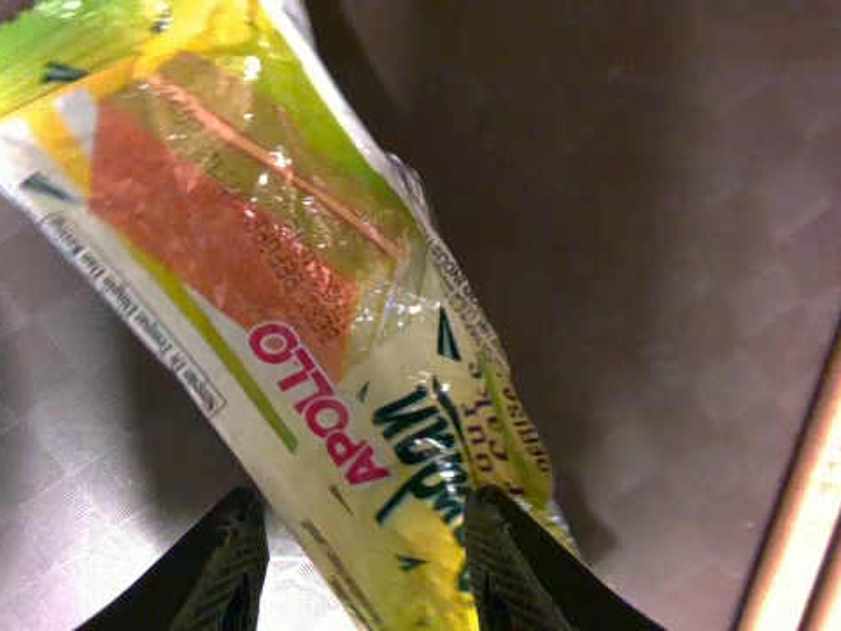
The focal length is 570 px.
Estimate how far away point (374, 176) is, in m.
0.08
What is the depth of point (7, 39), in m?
0.08
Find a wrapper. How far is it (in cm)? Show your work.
Pixel: (151, 120)
Edge pixels: (172, 369), (401, 170)
Size in the image = sqrt((401 - 172)^2 + (369 - 170)^2) = 303 px
True size ≈ 4.4 cm
Distance from the camera = focal length * true size / size in the image = 570 * 4.4 / 303 = 8.3 cm
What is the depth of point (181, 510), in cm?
10.1
